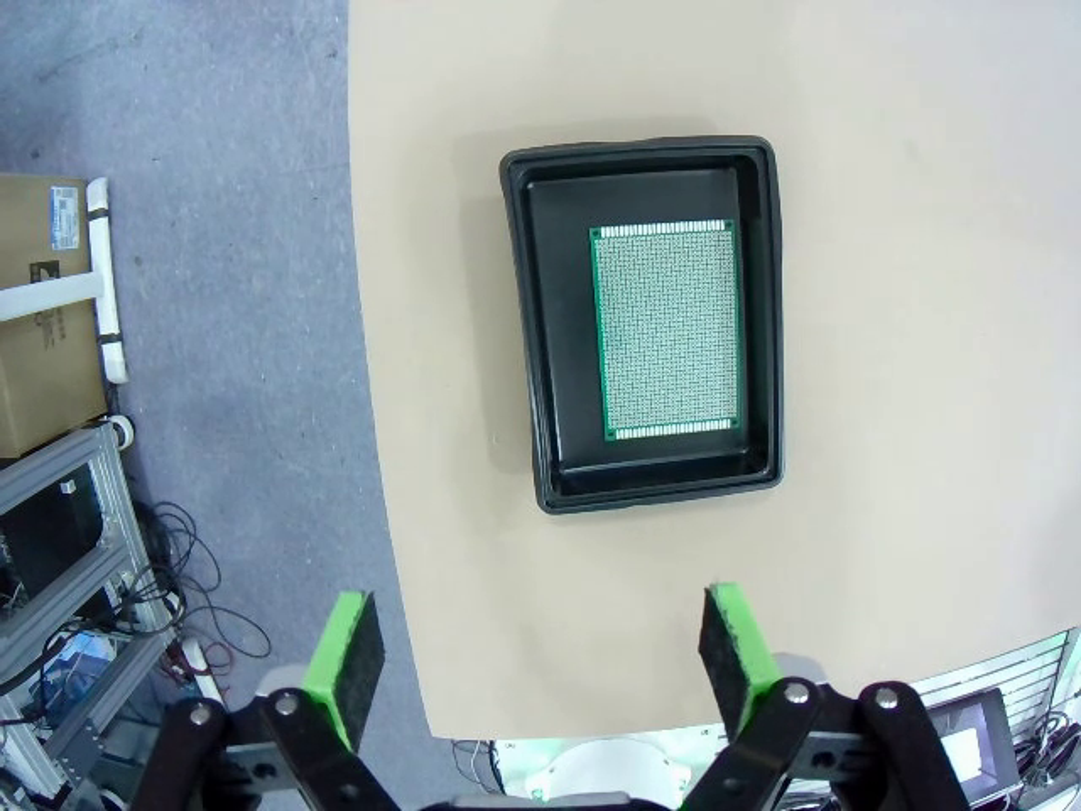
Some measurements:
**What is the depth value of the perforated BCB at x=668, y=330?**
32.9 cm.

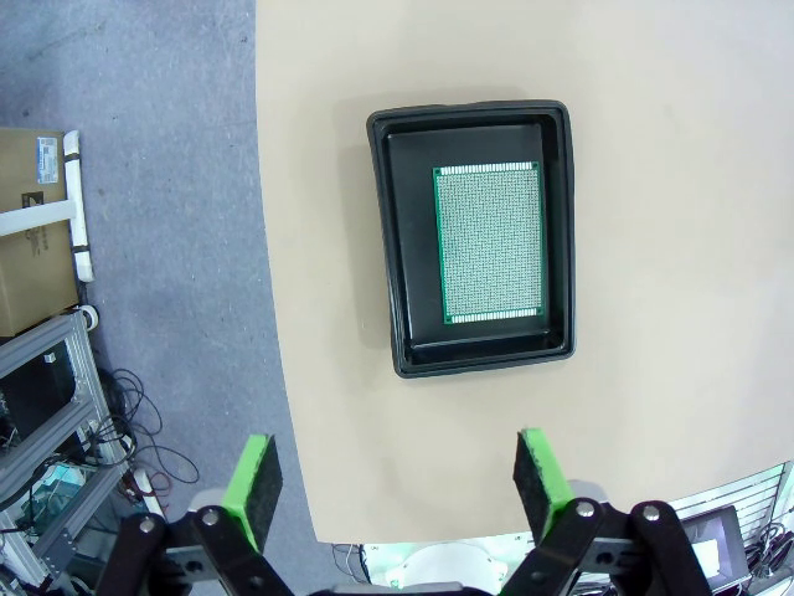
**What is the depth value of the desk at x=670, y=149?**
30.8 cm.

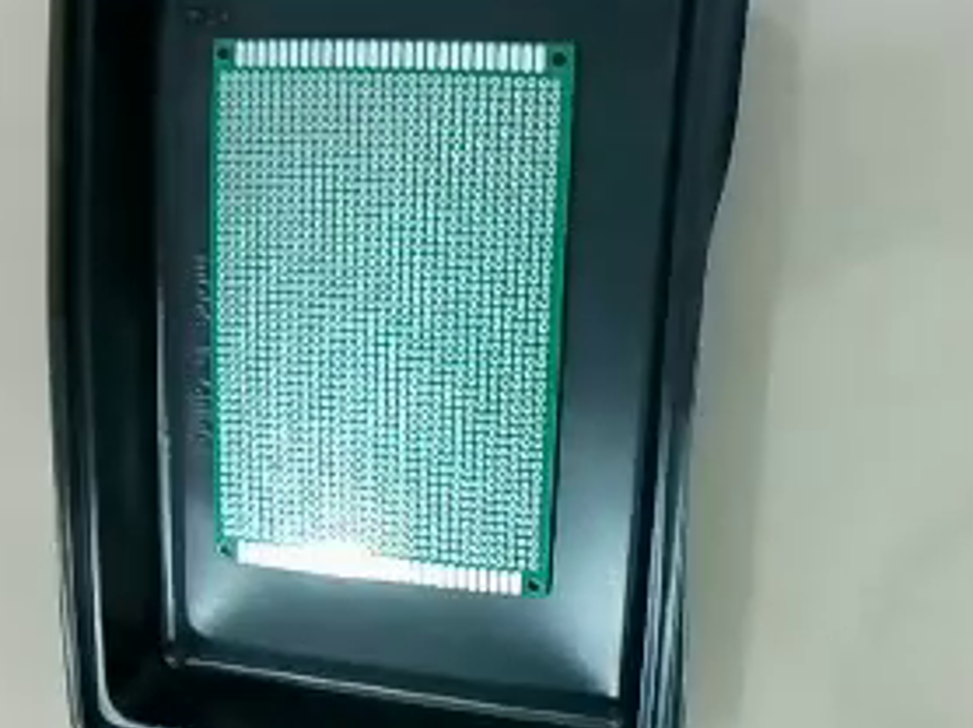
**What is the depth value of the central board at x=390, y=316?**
26.5 cm.

